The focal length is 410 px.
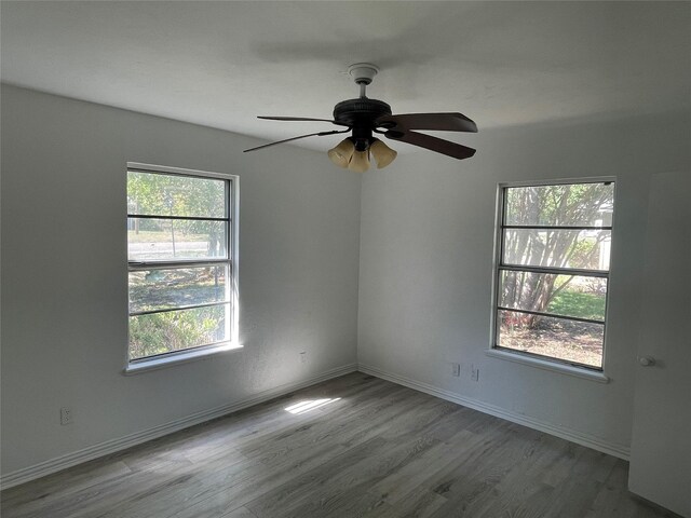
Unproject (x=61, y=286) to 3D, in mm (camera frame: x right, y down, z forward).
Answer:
(-1817, 176, 2623)

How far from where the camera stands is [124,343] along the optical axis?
9.62 feet

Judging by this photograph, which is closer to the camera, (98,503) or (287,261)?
(98,503)

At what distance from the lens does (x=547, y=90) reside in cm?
233

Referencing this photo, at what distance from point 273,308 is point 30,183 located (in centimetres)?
206

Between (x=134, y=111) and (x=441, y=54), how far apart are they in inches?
85.4

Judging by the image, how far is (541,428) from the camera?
3.35 m

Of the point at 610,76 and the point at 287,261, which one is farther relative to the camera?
the point at 287,261

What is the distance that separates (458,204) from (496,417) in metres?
1.91

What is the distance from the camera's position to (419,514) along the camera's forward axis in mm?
2359

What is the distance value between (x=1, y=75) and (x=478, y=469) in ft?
12.3

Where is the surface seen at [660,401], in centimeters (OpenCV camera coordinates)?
(189, 86, 246)

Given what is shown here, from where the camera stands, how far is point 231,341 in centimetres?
364

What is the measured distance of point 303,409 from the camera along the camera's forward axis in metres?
3.69

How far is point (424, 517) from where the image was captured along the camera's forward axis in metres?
2.33

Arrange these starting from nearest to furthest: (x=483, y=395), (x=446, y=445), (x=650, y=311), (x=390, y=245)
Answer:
(x=650, y=311) → (x=446, y=445) → (x=483, y=395) → (x=390, y=245)

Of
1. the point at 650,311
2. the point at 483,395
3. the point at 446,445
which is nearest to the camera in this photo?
the point at 650,311

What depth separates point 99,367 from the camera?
2.83 m

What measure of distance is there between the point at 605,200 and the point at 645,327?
101cm

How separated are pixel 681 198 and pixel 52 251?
150 inches

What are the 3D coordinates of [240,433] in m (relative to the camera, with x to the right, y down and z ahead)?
(-0.83, 1.37, 3.23)

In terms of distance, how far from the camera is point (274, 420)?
346 centimetres

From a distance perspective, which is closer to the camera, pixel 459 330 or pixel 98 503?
pixel 98 503
